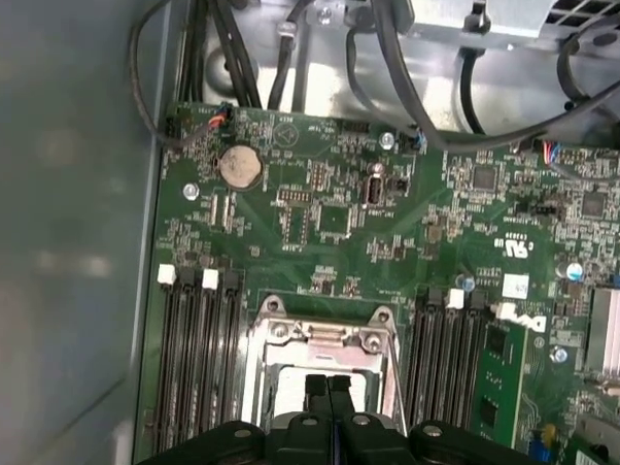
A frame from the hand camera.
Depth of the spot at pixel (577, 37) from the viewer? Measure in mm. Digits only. 194
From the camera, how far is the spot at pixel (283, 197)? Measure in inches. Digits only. 8.0
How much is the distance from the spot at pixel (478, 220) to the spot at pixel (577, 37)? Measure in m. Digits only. 0.097
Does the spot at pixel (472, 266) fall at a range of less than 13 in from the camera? yes
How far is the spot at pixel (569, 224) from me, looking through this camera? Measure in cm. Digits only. 20.9
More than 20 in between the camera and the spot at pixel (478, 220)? no
